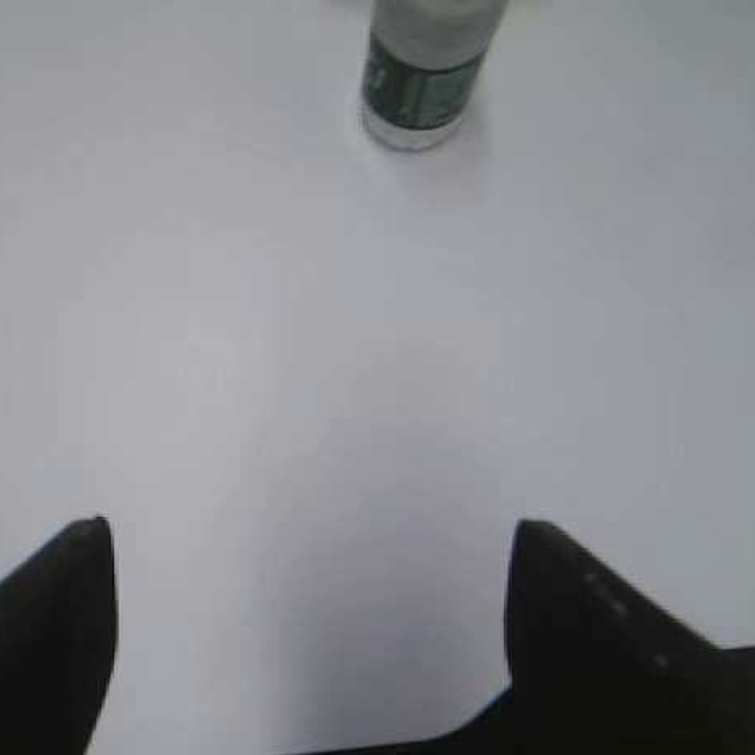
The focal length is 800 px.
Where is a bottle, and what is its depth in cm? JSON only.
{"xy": [428, 49], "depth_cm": 36.1}
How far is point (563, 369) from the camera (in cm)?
41.1
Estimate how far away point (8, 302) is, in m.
0.422
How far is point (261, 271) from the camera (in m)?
0.426
